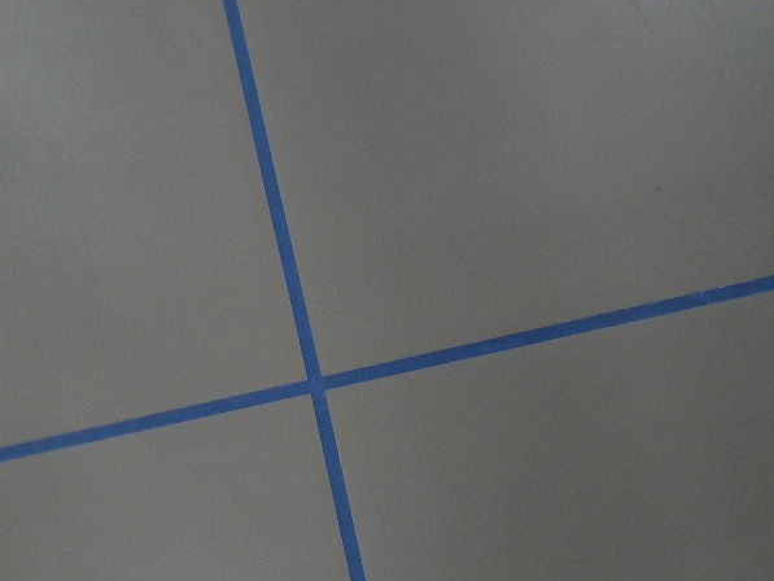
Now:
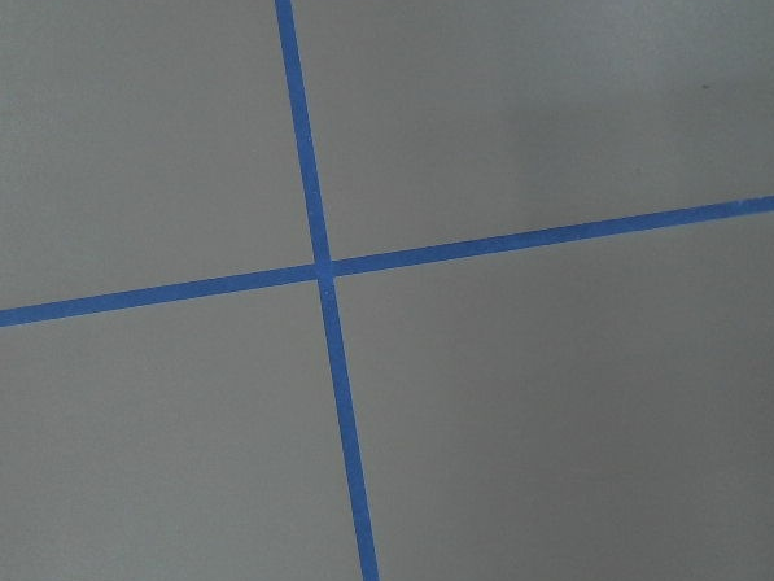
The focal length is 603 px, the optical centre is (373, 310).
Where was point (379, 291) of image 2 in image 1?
[365, 400]
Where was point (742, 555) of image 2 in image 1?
out of view
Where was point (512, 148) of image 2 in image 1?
[478, 262]
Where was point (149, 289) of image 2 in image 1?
[166, 413]
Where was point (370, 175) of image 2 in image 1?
[350, 297]
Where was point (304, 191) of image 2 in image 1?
[293, 316]
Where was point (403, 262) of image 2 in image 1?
[386, 373]
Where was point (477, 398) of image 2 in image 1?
[462, 493]
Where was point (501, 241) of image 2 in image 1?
[473, 348]
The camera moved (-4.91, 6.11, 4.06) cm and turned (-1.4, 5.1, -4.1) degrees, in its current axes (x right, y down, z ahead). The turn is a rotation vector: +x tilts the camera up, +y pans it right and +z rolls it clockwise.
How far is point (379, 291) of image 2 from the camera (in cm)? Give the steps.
Match in image 1: (365, 400)
Lens distortion: small
With the camera's turn undone = (365, 400) rotated by (1.4, -5.1, 4.1) degrees = (305, 383)
Parallax in y = 383 − 291 = 92 px
Pixels from centre = 383 − 310 = 73 px
Depth = (focal length × move down − pixels from centre × move ahead) / parallax = (603 × 6.11 − 73 × 4.06) / 92 = (3684.33 − 296.38) / 92 = 3387.95 / 92 = 36.8 cm
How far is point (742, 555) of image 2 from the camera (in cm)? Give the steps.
Match in image 1: out of view, so can't triangulate
Depth ≈ 37.4 cm
